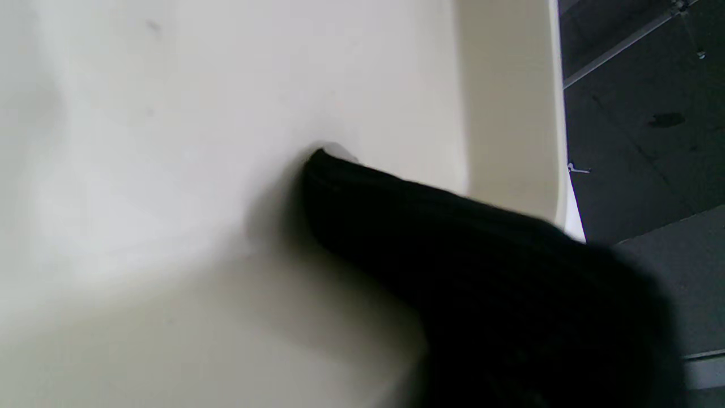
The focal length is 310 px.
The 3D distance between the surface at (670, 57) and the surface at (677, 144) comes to 0.56 metres.
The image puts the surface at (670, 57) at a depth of 1.94 metres.
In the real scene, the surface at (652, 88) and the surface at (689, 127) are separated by 0.33 metres, point to point.
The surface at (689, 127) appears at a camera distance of 1.92 metres.
